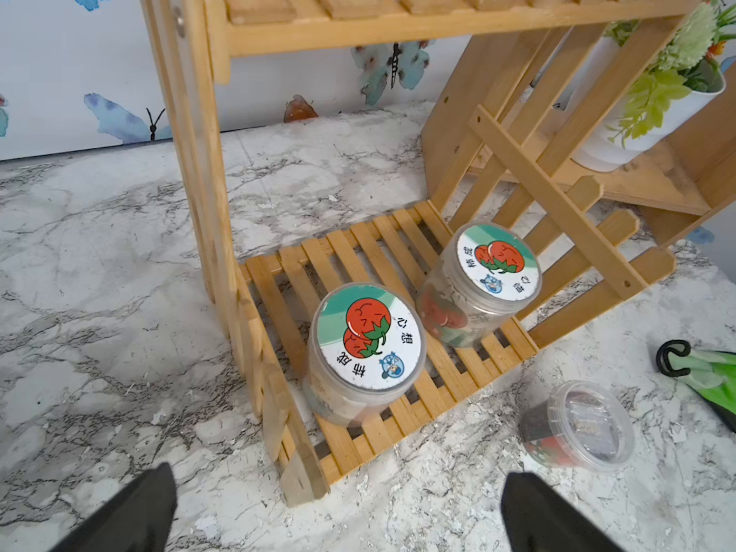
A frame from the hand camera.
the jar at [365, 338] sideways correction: 20mm right.
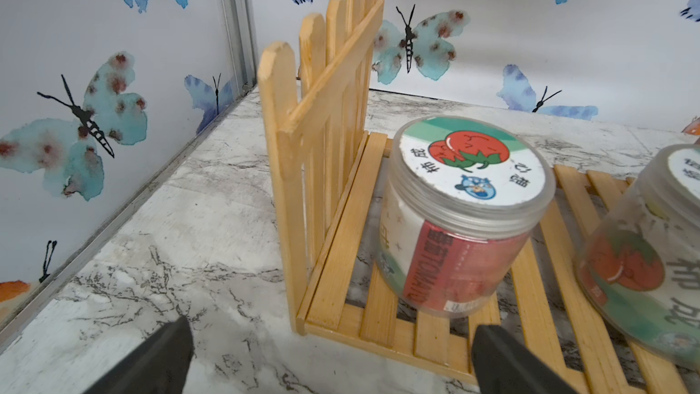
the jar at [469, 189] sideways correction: 65mm right.
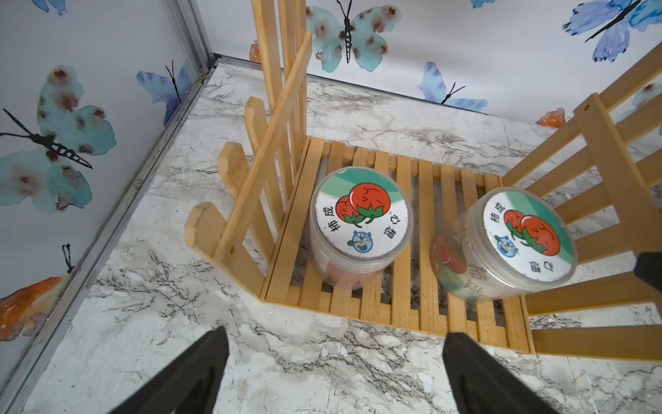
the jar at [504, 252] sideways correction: 130mm right.
